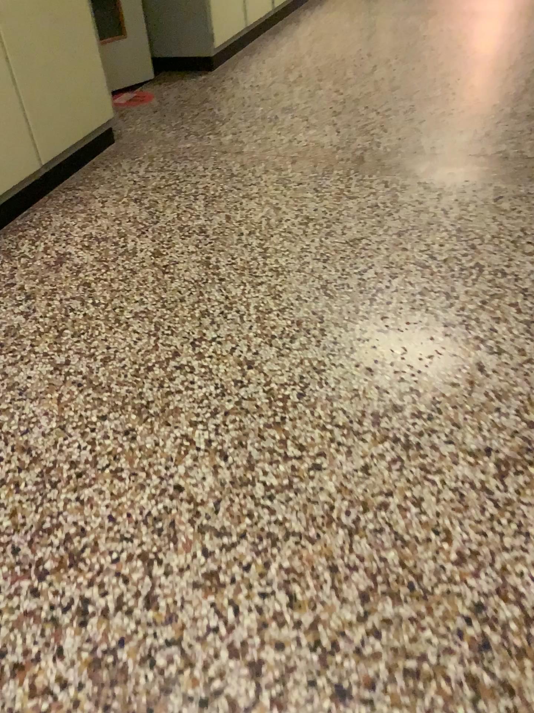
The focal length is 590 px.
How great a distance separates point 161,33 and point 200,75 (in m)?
0.36

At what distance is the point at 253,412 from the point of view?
5.27 feet

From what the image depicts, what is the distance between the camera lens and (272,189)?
266 cm

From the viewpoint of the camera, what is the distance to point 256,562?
126cm

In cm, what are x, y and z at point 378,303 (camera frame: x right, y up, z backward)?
(37, 15, -195)

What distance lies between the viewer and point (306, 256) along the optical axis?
2201 mm

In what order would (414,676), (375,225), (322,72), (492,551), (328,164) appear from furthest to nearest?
(322,72) > (328,164) > (375,225) > (492,551) > (414,676)

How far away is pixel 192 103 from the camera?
3.70 m

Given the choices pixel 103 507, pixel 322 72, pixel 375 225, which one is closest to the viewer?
pixel 103 507

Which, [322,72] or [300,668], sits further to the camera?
[322,72]

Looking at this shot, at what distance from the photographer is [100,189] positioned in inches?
109

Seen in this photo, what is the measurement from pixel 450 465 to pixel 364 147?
203 cm

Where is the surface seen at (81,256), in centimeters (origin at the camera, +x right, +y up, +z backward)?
(-72, 36, -231)

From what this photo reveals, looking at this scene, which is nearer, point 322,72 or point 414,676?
point 414,676

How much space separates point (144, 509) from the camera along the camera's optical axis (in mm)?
1387

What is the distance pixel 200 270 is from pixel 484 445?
3.90ft

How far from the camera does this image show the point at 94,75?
287 cm

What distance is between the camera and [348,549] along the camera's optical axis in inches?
50.0

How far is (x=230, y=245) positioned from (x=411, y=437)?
1.14 m

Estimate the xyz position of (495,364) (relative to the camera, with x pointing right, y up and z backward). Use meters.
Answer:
(0.65, -0.04, -1.66)

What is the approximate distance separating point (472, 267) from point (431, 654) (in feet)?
4.45

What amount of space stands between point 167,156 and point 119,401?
5.90 feet

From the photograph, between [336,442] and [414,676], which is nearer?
[414,676]
